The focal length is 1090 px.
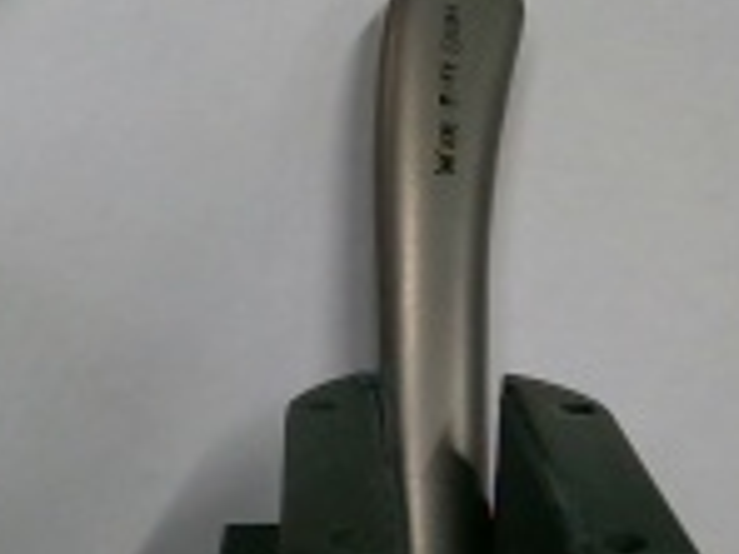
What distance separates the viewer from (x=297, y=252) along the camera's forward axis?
13.1 centimetres

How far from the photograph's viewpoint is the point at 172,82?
5.64 inches

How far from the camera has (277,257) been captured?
130 mm

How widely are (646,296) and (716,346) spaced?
0.010 metres

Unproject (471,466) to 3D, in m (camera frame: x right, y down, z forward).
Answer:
(0.009, 0.017, 0.097)

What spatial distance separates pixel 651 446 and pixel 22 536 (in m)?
0.069

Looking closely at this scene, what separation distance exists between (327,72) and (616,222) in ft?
0.140

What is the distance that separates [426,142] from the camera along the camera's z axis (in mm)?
116

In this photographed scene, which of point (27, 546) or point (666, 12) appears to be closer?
point (27, 546)

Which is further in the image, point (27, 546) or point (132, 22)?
point (132, 22)

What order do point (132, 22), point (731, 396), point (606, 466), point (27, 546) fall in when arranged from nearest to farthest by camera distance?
1. point (606, 466)
2. point (27, 546)
3. point (731, 396)
4. point (132, 22)

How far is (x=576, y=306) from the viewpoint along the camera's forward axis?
0.433 feet

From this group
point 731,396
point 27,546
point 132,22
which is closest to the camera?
point 27,546

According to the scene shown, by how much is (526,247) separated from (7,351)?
6.3 centimetres

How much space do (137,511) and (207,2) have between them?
0.242 feet

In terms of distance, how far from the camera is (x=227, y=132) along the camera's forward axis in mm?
140

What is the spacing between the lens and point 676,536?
73mm

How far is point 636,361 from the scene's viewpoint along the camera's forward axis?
129mm

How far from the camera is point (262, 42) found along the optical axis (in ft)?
0.488

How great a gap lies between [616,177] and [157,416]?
0.067 m

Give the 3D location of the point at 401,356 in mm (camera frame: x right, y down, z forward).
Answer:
(3, 8, 101)

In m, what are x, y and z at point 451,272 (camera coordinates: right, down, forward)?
(0.008, 0.000, 0.107)
